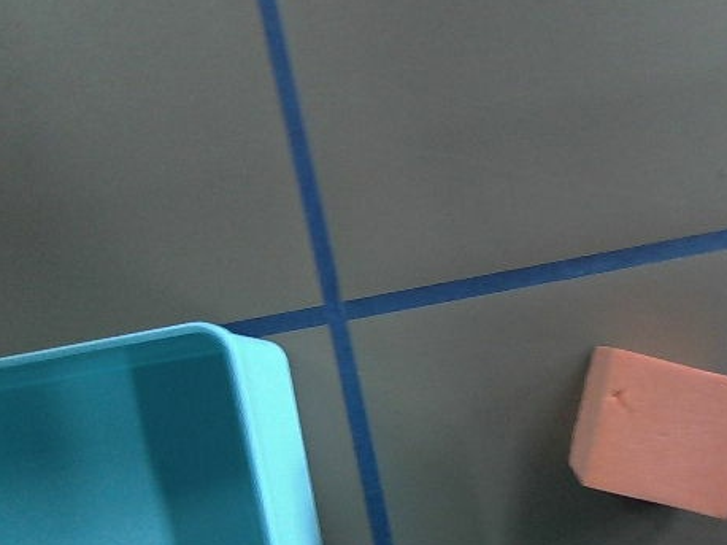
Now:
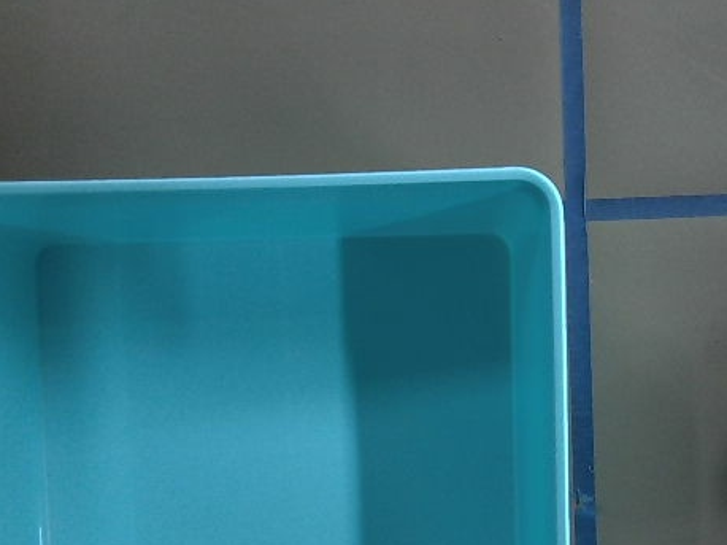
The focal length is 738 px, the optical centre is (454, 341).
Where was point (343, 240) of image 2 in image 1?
[135, 373]
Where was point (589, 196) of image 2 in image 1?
[344, 298]
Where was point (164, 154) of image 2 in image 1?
out of view
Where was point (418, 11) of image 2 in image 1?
[168, 162]
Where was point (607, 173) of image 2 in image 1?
[356, 276]
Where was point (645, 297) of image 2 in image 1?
[410, 381]
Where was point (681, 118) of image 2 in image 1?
[415, 217]
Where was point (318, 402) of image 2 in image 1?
[137, 519]
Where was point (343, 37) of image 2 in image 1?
[108, 195]
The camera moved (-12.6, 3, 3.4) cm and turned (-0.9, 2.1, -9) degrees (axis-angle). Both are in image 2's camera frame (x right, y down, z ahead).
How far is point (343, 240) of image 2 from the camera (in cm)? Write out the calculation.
Match in image 1: (135, 373)
Lens distortion: small
With the camera's turn undone = (135, 373) rotated by (0.9, -2.1, 9) degrees = (102, 309)
Parallax in x = 102 − 343 = -241 px
Pixels from centre = 102 − 454 = -352 px
Depth = (focal length × move right − pixels from centre × move ahead) / parallax = (738 × (-12.6) − (-352) × 3.4) / (-241) = (-9298.8 − (-1196.8)) / (-241) = -8102 / (-241) = 33.6 cm
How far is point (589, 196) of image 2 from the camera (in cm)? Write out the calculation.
Match in image 1: (344, 298)
Lens distortion: small
With the camera's turn undone = (344, 298) rotated by (0.9, -2.1, 9) degrees = (325, 267)
Parallax in x = 325 − 589 = -264 px
Pixels from centre = 325 − 454 = -129 px
Depth = (focal length × move right − pixels from centre × move ahead) / parallax = (738 × (-12.6) − (-129) × 3.4) / (-264) = (-9298.8 − (-438.6)) / (-264) = -8860.2 / (-264) = 33.6 cm
